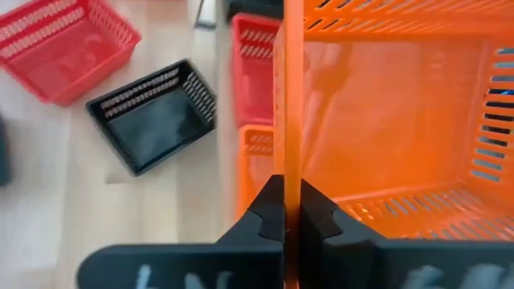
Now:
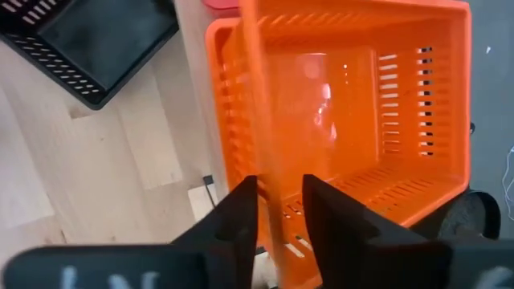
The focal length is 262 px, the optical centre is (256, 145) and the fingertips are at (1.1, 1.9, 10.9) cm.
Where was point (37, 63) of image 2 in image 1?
[107, 140]
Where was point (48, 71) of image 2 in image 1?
[113, 146]
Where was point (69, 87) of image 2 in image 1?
[122, 158]
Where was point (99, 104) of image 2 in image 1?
[138, 173]
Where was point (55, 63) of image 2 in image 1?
[115, 142]
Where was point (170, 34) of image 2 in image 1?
[197, 137]
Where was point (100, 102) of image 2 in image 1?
[141, 171]
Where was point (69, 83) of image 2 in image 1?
[123, 155]
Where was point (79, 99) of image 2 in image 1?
[125, 167]
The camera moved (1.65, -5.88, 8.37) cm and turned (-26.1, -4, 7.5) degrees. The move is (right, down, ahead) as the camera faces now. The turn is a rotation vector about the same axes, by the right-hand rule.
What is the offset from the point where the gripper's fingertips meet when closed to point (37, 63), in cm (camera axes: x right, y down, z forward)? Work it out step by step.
Match in image 1: (107, 140)
Lens distortion: small
Without the rotation = (107, 140) rotated by (26.1, 4, -7.5) degrees = (109, 35)
Disparity in x = 109 − 37 = 72 px
Pixels from centre = 109 − 256 = -147 px
Depth = (focal length × move right − pixels from centre × move ahead) ÷ disparity = (262 × 1.65 − (-147) × 8.37) ÷ 72 = (432.3 − (-1230.39)) ÷ 72 = 1662.69 ÷ 72 = 23.1 cm
Right of the camera ≈ -19.6 cm
Down from the camera ≈ -7.4 cm
From the fingertips = (right, down, depth) − fingertips = (-19.6, -7.4, 23.1) − (1.1, 1.9, 10.9) = (-20.7, -9.3, 12.2) cm
If I closed now, would that point be between the fingertips? no
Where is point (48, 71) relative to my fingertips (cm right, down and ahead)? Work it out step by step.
Match in image 1: (113, 146)
Lens distortion: small
Without the rotation = (113, 146) rotated by (26.1, 4, -7.5) degrees = (118, 40)
Disparity in x = 118 − 48 = 70 px
Pixels from centre = 118 − 256 = -138 px
Depth = (focal length × move right − pixels from centre × move ahead) ÷ disparity = (262 × 1.65 − (-138) × 8.37) ÷ 70 = (432.3 − (-1155.06)) ÷ 70 = 1587.36 ÷ 70 = 22.7 cm
Right of the camera ≈ -18.3 cm
Down from the camera ≈ -6.5 cm
From the fingertips = (right, down, depth) − fingertips = (-18.3, -6.5, 22.7) − (1.1, 1.9, 10.9) = (-19.4, -8.4, 11.8) cm
If I closed now, would that point be between the fingertips? no
